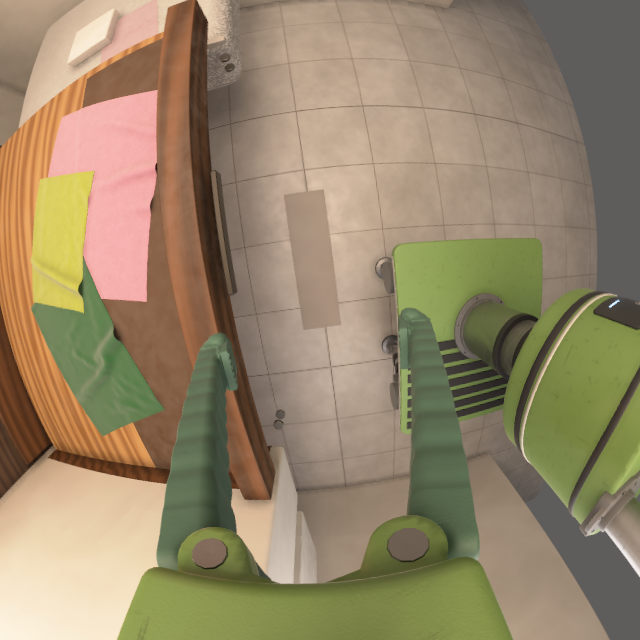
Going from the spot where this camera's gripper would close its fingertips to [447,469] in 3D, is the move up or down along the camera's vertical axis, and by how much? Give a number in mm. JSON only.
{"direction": "down", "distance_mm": 24}

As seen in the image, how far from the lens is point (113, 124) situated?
13.87 inches

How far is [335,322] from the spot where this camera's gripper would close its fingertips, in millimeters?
992

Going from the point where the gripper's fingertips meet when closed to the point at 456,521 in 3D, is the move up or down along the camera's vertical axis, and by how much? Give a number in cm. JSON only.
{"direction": "down", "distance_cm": 2.9}

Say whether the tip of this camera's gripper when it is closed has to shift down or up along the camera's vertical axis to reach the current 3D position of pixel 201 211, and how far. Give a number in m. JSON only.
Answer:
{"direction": "up", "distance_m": 0.180}

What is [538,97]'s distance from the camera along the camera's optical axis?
2.915ft

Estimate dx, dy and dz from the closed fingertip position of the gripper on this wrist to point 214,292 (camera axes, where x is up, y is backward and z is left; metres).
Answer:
(0.061, -0.158, 0.154)

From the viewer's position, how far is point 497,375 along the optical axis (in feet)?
2.443

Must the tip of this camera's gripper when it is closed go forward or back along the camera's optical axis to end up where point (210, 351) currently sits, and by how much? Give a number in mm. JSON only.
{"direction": "back", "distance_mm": 33}

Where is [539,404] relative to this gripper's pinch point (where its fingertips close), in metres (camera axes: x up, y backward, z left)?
(-0.100, -0.055, -0.313)

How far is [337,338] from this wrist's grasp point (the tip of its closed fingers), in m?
1.020

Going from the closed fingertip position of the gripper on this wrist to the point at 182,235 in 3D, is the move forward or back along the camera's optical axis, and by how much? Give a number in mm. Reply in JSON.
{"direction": "forward", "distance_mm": 115}

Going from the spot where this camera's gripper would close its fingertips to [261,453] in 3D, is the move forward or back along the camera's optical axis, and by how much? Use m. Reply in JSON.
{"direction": "forward", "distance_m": 0.261}

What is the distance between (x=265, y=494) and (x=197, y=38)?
901mm

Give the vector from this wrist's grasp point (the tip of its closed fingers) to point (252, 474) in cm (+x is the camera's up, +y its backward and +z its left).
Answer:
(-27.8, -22.9, 12.6)

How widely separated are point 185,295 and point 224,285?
0.267ft

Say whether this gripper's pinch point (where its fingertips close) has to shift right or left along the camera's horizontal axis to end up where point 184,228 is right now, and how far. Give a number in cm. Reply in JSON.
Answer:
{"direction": "left", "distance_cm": 18.9}

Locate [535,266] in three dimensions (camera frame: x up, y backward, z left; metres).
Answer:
(0.166, -0.659, -0.668)

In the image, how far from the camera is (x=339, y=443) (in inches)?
55.40
